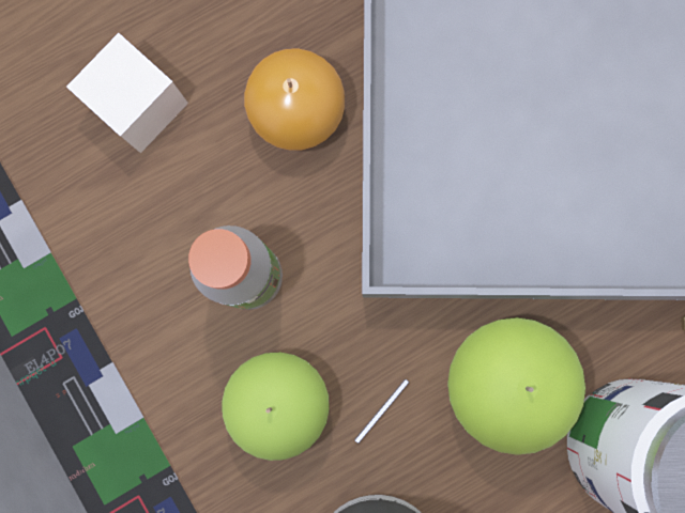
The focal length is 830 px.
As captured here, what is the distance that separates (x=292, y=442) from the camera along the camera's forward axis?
471mm

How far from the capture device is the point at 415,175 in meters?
0.53

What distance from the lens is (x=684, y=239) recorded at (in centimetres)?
52.3

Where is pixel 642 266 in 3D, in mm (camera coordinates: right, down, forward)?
(190, 6, 523)

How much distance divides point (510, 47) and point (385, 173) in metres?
0.12

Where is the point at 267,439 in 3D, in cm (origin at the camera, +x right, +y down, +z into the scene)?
(-4.2, 10.3, 46.8)

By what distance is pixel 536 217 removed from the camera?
20.78 inches

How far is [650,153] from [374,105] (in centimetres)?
18.0

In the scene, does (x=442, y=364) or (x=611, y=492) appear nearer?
(x=611, y=492)

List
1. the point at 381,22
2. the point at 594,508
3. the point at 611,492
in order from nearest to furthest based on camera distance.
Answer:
the point at 611,492
the point at 594,508
the point at 381,22

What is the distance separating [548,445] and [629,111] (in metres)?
0.22

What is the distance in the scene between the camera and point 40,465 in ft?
3.52

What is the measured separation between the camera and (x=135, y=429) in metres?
1.14

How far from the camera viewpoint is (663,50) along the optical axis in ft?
1.76

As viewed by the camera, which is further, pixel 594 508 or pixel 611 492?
pixel 594 508

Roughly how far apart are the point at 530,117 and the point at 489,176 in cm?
4.8

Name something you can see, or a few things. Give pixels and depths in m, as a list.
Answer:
- cube (128, 93): 0.501 m
- bottle (234, 268): 0.424 m

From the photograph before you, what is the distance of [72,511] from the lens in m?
1.09
